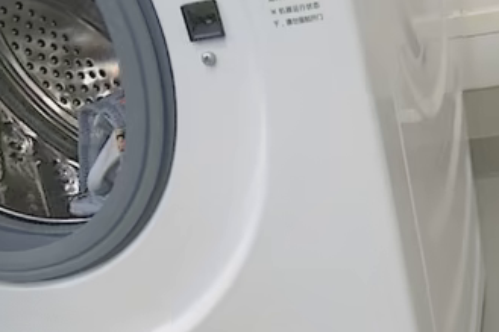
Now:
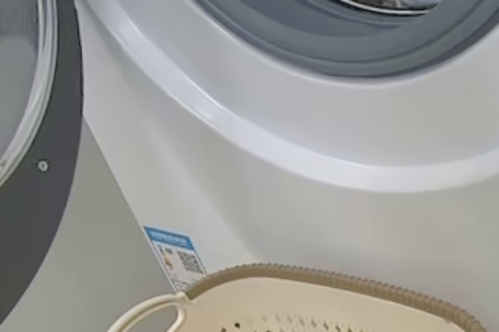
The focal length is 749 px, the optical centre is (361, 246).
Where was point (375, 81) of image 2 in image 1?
[54, 281]
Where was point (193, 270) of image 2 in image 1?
out of view
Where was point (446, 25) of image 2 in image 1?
[105, 229]
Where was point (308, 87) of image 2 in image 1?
out of view
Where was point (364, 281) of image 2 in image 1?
out of view
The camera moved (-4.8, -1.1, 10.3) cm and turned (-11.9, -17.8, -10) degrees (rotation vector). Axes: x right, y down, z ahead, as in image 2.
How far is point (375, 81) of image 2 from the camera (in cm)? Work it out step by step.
Match in image 1: (54, 281)
Lens distortion: small
With the camera's turn undone = (54, 281) rotated by (11.9, 17.8, 10) degrees = (311, 95)
Parallax in x = 311 − 375 = -64 px
Pixels from centre = 311 − 361 = -50 px
Depth = (focal length × move right − pixels from centre × move ahead) ÷ parallax = (749 × (-4.8) − (-50) × 10.3) ÷ (-64) = (-3595.2 − (-515)) ÷ (-64) = -3080.2 ÷ (-64) = 48.1 cm
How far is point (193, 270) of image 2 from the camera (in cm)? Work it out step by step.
Match in image 1: out of view, so can't triangulate
Depth ≈ 71.1 cm
